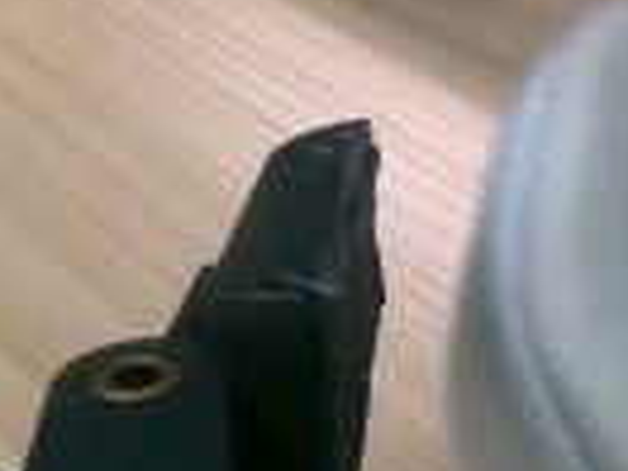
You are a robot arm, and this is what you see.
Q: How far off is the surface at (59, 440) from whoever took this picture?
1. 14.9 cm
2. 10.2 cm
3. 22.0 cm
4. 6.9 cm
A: 4. 6.9 cm
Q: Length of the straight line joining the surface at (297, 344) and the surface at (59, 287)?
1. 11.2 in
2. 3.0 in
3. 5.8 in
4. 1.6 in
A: 3. 5.8 in
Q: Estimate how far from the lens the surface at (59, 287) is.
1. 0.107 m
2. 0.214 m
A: 2. 0.214 m
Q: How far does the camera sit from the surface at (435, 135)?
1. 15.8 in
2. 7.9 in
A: 2. 7.9 in
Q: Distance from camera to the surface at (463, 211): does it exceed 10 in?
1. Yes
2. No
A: 2. No
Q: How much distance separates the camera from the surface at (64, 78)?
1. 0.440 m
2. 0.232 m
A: 2. 0.232 m
